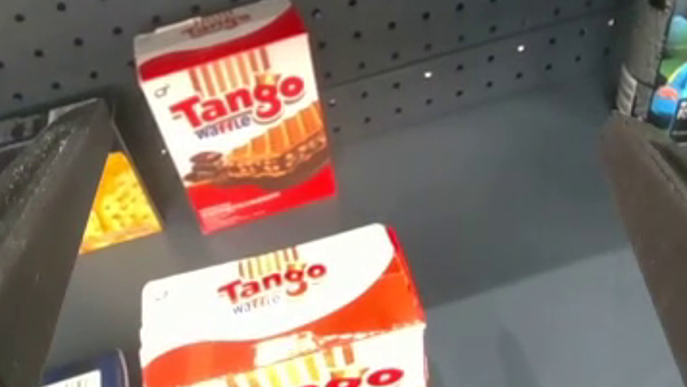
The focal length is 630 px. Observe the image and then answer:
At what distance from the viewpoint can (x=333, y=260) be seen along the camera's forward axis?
0.233 m

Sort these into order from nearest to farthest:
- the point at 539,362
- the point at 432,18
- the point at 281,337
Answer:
the point at 281,337
the point at 539,362
the point at 432,18

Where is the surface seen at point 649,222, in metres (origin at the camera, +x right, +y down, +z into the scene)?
(0.050, 0.005, 0.106)

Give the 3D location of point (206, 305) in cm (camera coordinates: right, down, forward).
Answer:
(-4.9, 4.0, 22.4)

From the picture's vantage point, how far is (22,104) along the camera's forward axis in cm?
38.8

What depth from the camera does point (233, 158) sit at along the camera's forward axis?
15.68 inches

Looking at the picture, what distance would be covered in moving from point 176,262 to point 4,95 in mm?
154

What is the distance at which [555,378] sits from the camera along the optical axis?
13.54 inches

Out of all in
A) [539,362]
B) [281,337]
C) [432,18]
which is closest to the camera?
[281,337]

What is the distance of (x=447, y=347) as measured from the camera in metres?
0.362

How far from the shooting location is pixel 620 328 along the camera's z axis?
359 mm

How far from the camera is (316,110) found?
0.394 meters

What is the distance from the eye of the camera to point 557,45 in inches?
18.83

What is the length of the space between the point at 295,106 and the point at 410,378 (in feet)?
0.644

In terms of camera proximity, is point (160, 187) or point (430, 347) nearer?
point (430, 347)

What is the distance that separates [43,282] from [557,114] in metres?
0.449

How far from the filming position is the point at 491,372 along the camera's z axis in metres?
0.349

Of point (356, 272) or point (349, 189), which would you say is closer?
point (356, 272)

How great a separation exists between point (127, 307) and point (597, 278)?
292 millimetres

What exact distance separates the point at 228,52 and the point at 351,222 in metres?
0.146

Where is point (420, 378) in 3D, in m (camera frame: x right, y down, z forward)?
(0.029, 0.071, 0.247)

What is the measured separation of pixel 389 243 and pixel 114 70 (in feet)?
0.807

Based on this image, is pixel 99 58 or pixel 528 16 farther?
pixel 528 16
